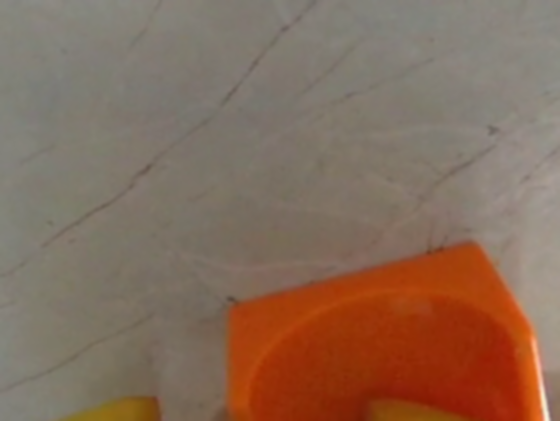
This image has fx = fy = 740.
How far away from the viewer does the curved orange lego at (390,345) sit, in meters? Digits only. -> 0.086
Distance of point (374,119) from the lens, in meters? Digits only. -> 0.083
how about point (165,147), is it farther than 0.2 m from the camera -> No
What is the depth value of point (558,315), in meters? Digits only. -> 0.096
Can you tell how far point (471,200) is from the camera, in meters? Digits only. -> 0.088
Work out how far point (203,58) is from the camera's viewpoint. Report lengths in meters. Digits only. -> 0.079
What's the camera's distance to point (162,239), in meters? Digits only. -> 0.088
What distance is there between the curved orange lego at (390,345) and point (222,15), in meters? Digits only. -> 0.042
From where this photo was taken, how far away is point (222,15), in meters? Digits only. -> 0.077
